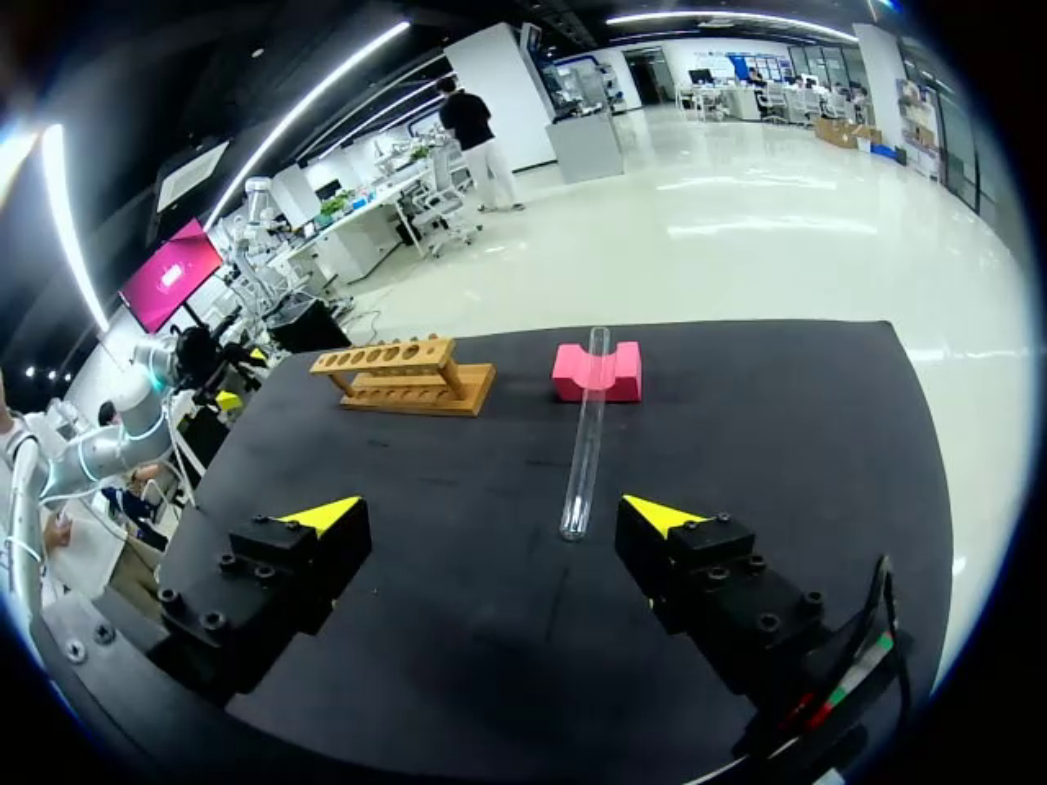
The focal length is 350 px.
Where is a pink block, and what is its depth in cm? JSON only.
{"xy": [615, 375], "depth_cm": 29.3}
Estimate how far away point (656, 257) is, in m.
1.840
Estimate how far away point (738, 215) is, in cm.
185.1
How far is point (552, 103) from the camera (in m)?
3.709
